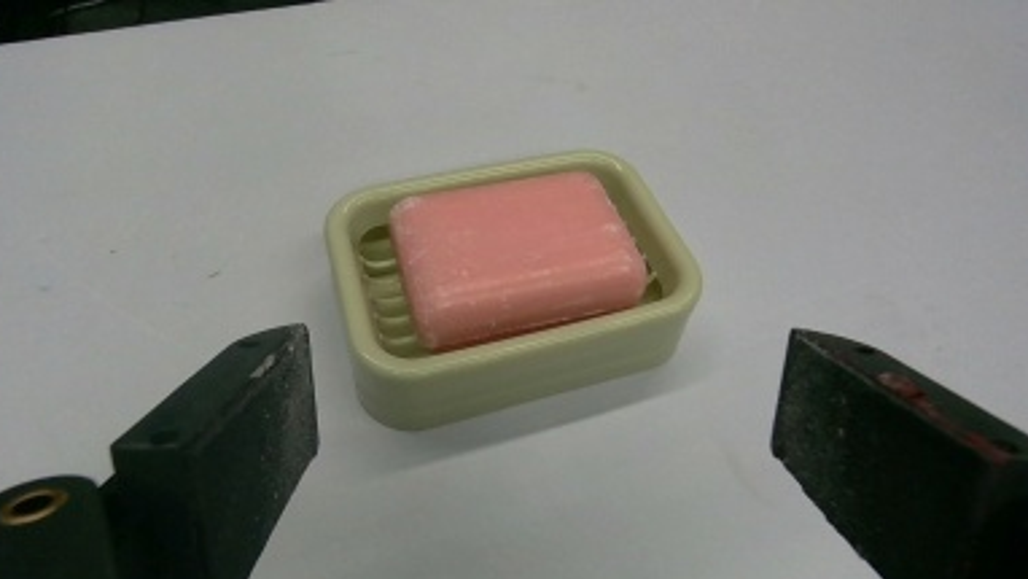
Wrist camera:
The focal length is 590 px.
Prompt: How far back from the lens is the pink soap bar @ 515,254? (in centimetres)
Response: Looks like 18.6 centimetres.

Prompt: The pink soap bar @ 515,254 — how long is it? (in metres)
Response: 0.075 metres end to end.

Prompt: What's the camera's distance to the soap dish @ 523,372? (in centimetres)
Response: The depth is 18.9 centimetres.

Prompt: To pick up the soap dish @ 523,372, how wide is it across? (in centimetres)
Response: Probably around 12.0 centimetres.

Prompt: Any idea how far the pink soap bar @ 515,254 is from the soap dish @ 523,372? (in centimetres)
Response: Roughly 3.8 centimetres in a straight line.

